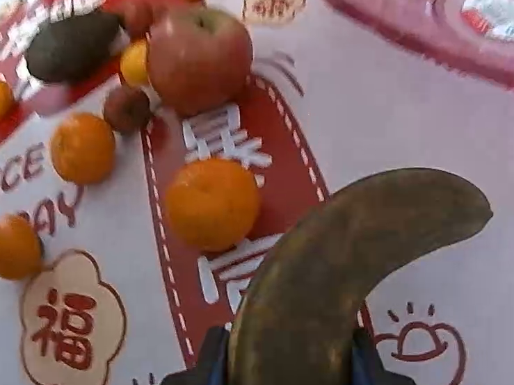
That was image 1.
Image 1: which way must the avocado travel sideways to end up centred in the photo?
right
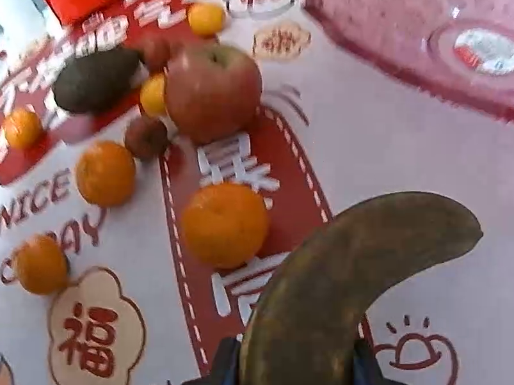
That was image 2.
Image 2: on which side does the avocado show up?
left
